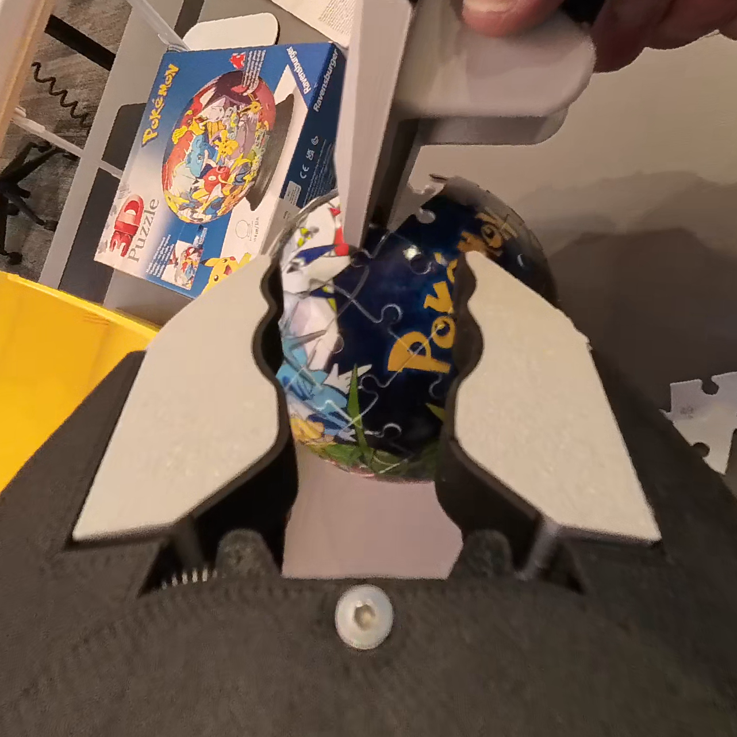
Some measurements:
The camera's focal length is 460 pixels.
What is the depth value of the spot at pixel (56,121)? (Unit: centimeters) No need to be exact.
246
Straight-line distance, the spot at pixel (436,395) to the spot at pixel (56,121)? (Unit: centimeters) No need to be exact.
327
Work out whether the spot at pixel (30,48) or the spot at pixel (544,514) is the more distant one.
spot at pixel (30,48)
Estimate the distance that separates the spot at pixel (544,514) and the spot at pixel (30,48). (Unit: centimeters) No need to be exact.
41
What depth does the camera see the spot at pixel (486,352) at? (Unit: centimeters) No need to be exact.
9
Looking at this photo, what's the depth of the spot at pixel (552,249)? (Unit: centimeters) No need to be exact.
23
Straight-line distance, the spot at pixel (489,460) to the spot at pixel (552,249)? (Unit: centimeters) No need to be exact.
20
